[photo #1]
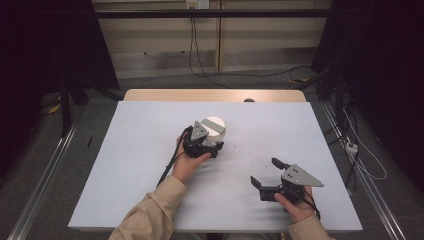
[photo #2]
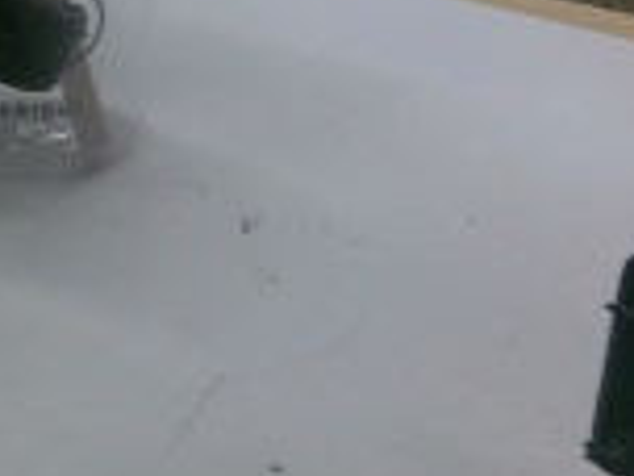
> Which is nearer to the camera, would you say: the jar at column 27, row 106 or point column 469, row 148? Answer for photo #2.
the jar at column 27, row 106
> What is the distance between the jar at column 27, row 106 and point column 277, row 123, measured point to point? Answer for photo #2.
roughly 3.8 inches
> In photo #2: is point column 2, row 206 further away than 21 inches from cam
no
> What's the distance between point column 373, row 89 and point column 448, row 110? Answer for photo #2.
roughly 1.1 inches
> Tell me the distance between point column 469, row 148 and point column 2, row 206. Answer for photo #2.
roughly 5.9 inches
